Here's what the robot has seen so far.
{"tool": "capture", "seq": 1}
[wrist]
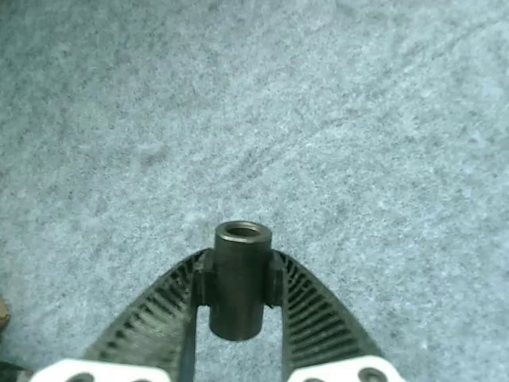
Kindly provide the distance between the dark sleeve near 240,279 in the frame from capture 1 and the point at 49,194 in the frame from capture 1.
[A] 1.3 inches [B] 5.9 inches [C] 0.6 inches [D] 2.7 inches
B
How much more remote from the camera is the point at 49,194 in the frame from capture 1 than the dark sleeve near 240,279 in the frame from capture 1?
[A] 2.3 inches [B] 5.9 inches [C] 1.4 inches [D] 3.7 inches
D
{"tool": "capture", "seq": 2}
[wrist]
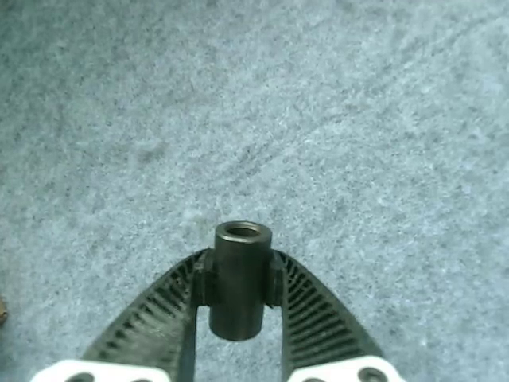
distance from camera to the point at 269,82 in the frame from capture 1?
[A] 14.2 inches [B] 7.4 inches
B
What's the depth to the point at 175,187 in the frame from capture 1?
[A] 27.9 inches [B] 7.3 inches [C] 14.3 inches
B
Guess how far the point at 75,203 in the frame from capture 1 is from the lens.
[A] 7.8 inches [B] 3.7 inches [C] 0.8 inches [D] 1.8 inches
A
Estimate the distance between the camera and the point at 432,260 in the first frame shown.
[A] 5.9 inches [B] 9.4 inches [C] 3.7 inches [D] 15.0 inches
A
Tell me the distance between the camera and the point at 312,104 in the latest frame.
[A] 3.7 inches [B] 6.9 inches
B
